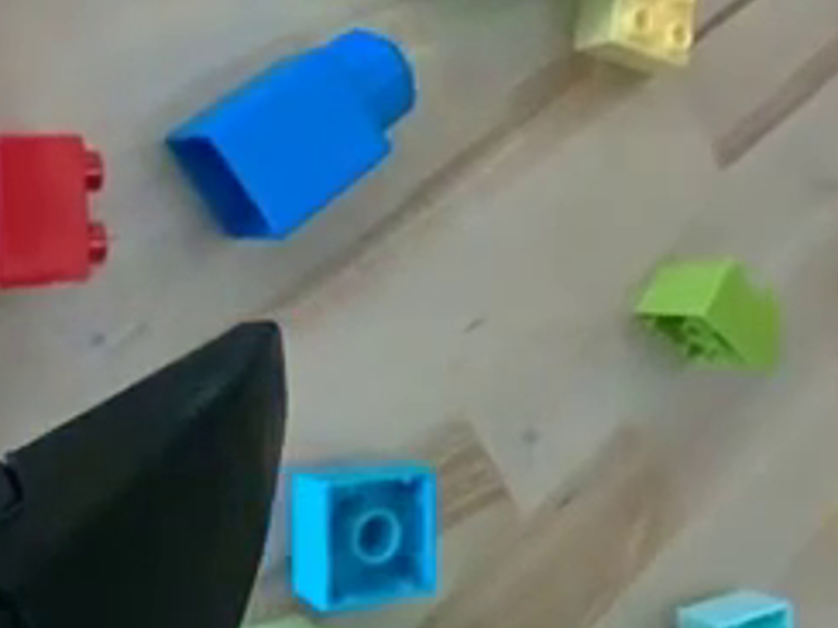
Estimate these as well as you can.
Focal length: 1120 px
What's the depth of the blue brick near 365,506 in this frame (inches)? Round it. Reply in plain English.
It's about 11 inches away.
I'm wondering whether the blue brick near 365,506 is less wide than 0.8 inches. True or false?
False
